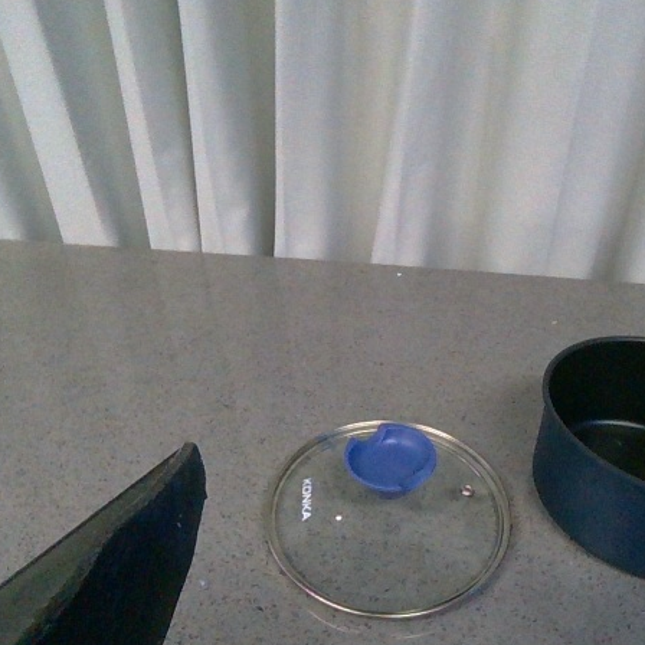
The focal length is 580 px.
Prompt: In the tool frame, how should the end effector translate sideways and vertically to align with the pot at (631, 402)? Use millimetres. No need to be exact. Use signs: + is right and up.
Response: 200, -203

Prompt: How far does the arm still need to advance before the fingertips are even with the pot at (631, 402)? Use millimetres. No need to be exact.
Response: 303

